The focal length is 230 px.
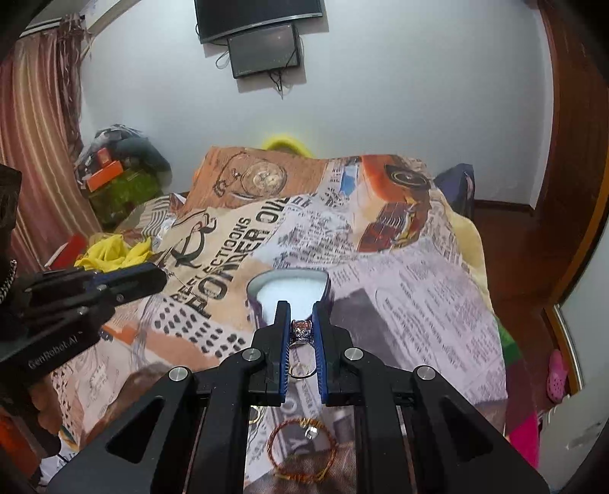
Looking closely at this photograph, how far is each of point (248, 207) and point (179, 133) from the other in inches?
53.66

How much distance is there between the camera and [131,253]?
1.834 feet

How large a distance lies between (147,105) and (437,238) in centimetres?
185.4

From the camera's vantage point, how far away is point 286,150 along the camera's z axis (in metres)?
1.341

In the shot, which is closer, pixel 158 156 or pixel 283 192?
pixel 283 192

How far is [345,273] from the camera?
30.9 centimetres

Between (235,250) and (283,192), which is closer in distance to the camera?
(235,250)

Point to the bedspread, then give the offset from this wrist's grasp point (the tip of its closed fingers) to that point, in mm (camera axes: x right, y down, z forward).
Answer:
(419, 304), offset (142, 26, 115)

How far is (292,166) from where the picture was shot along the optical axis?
728mm

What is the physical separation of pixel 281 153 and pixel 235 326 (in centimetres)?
72.6

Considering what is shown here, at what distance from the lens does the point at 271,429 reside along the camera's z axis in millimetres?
158

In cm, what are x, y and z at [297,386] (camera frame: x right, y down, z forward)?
(0.0, 12.6, 19.4)

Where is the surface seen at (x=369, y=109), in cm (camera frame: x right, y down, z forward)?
(41.6, -81.4, 112.9)

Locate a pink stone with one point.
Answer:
(301, 341)

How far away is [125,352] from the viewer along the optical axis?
0.195 metres

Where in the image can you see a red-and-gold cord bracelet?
(302, 450)

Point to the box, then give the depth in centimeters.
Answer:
[288,294], 26.6 centimeters

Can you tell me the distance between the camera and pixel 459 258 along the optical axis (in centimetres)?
33.3

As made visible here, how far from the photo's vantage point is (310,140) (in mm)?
1308

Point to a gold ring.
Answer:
(256, 416)

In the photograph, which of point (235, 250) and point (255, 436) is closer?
point (255, 436)

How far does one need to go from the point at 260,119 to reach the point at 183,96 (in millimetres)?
578
